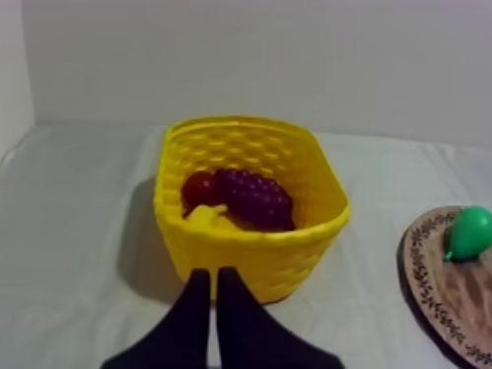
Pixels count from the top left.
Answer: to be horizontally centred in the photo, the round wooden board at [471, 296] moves left.
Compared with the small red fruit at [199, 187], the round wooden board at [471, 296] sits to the right in the photo.
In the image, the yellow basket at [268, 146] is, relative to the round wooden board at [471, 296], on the left.
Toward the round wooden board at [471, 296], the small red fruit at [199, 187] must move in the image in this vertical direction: down.
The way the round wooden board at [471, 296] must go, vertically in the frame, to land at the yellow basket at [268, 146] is up.
